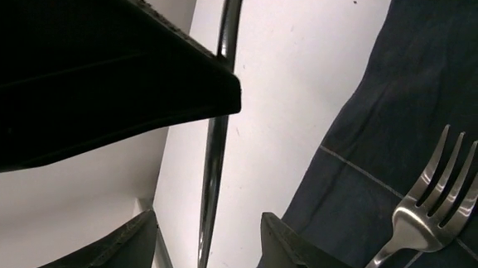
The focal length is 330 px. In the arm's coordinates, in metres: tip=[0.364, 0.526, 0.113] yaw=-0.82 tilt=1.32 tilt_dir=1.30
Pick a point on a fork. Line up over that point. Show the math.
Fork: at (422, 229)
Spot straight below the gripper: (332, 217)
Error right in the image ≈ 0.048 m
Error up in the image ≈ -0.004 m
Image right, in the arm's axes = (cos(yaw), sin(yaw)) = (cos(-0.82), sin(-0.82)) = (0.682, -0.731)
Image up, in the arm's axes = (-sin(yaw), cos(yaw)) = (0.731, 0.682)
Move = error right × image right + error up × image up = 0.048 × (0.682, -0.731) + (-0.004) × (0.731, 0.682) = (0.030, -0.038) m
Target = tip + move = (0.364, 0.526) + (0.030, -0.038) = (0.394, 0.488) m
Length of the move = √(0.030² + (-0.038)²) = 0.048 m
Already lined up (within 0.02 m)? 0.048 ≥ 0.02, so no
